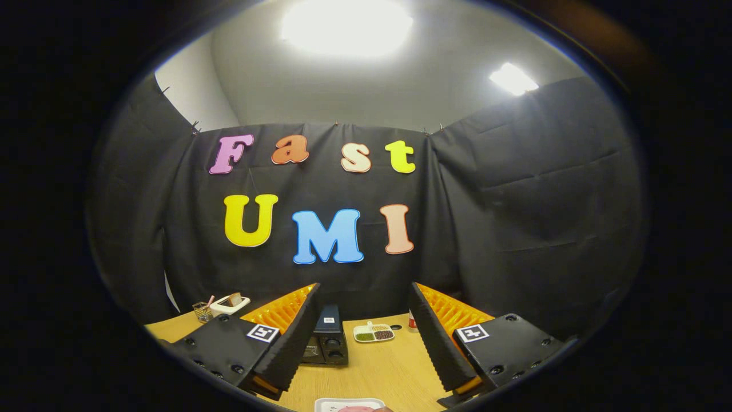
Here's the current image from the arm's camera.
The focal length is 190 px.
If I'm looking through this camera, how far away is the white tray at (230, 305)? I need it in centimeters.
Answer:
52.7 cm.
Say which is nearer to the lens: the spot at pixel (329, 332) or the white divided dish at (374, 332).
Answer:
The spot at pixel (329, 332).
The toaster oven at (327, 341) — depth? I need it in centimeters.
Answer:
35.0 cm.
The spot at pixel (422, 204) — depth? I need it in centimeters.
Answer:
113.7 cm.
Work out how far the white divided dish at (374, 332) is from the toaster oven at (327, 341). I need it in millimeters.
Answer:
342 mm.
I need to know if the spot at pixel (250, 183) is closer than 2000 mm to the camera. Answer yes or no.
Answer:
Yes.
